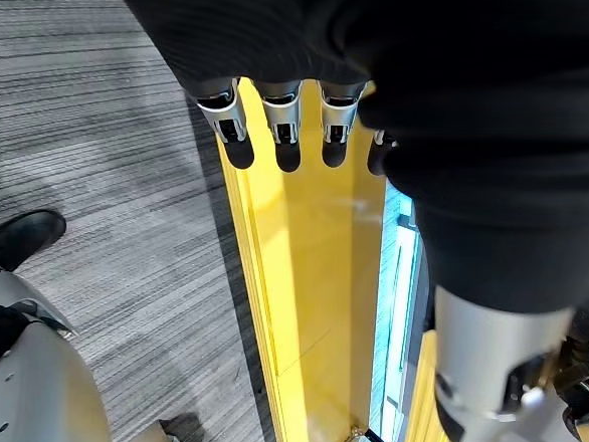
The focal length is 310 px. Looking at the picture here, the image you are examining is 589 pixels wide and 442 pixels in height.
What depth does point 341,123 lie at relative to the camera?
0.548ft

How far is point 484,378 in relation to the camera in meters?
0.07

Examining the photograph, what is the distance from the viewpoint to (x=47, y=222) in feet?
1.66

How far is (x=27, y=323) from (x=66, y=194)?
0.32 meters

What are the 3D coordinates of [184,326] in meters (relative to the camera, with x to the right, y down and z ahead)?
(-0.252, 0.244, 0.724)

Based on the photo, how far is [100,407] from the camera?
20.9 centimetres

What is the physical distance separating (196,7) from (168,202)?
1.999 feet

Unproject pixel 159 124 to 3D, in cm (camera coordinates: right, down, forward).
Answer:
(-24.4, -17.5, 58.7)

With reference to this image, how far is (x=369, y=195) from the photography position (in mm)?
750

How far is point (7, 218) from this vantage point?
48.8cm

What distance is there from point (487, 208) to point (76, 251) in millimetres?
649

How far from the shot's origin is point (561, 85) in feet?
0.14

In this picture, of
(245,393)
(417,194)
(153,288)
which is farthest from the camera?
(245,393)

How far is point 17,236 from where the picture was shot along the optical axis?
0.48m

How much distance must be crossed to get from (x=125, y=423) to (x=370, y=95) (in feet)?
2.84

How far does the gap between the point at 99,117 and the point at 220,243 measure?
0.33m

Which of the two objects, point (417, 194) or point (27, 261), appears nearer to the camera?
point (417, 194)

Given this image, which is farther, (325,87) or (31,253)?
(31,253)

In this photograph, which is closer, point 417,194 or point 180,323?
point 417,194

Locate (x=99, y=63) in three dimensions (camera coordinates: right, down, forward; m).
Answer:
(-0.305, -0.245, 0.514)

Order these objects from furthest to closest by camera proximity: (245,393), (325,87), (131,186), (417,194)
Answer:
(245,393)
(131,186)
(325,87)
(417,194)

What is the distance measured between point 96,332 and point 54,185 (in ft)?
0.93

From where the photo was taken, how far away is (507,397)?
69mm
